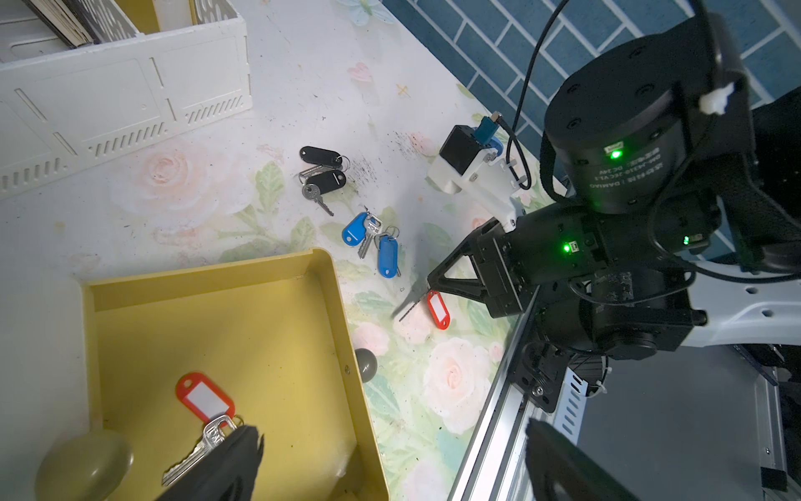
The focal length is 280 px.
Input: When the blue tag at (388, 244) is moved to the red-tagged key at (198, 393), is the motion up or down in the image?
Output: Down.
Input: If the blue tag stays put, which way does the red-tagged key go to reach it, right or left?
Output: Right.
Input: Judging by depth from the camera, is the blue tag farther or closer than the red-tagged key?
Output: Farther.
